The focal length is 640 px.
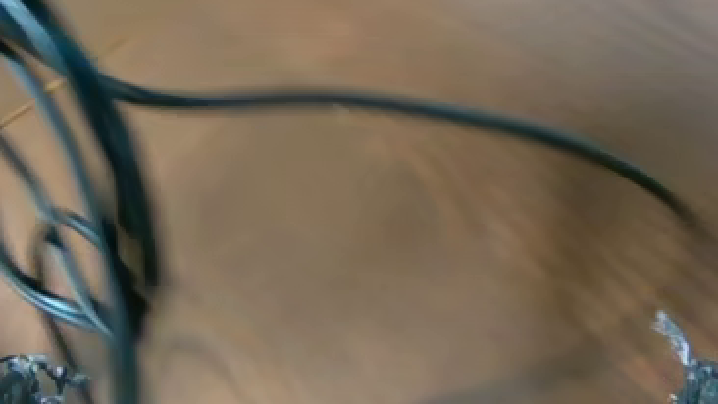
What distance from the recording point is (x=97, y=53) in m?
0.912

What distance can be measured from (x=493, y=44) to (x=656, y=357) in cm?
30.3

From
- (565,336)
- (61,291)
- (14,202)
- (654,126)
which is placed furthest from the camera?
(14,202)

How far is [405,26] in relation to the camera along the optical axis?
24.02 inches

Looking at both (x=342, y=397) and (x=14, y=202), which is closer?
(x=342, y=397)

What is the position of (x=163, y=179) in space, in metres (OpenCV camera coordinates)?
(-0.193, -0.022, 0.623)

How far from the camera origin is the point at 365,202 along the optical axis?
18.89 inches

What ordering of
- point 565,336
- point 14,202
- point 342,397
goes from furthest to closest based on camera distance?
point 14,202, point 342,397, point 565,336

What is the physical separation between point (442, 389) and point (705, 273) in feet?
0.498

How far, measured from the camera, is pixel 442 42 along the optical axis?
56.8 cm

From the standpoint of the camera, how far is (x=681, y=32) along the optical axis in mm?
452

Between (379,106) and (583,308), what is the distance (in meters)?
0.263

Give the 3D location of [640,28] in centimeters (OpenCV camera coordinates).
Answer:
(20.8, -12.8, 47.2)

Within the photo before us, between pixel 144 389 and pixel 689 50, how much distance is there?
449 millimetres

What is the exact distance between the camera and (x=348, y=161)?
1.702 ft

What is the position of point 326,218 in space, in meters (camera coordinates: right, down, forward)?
(-0.025, 0.013, 0.487)

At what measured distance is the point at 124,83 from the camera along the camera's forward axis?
81.1cm

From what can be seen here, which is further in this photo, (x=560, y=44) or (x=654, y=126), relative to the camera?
(x=560, y=44)

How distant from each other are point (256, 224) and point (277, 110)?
142 millimetres

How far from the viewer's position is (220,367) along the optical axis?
1.431 ft

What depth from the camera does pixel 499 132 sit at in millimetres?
467

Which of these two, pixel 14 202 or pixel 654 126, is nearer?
pixel 654 126

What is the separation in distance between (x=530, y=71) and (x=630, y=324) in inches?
8.98
